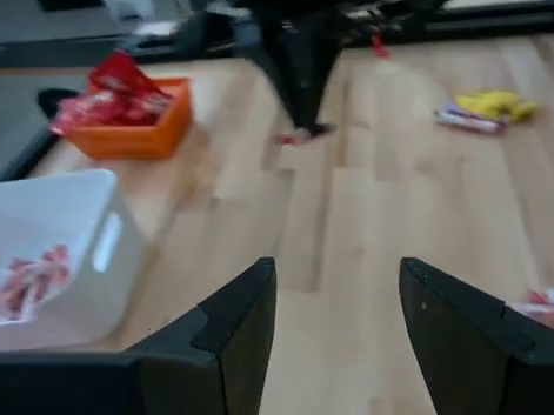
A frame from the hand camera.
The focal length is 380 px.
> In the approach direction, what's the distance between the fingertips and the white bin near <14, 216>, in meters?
0.259
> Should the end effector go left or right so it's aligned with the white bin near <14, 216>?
left
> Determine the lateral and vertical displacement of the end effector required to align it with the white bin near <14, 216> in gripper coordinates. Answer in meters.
left 0.306, down 0.085
